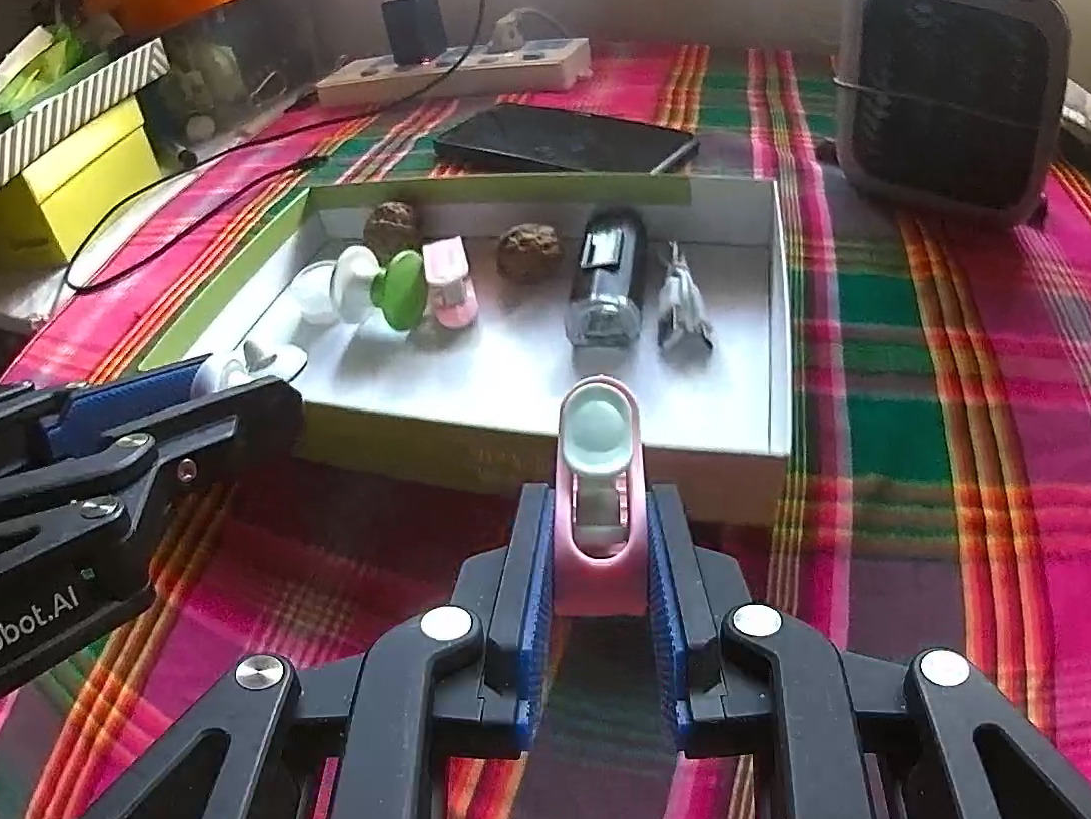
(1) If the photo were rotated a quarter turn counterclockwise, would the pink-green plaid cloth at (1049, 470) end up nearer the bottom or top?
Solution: top
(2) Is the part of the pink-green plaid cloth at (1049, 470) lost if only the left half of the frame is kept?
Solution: yes
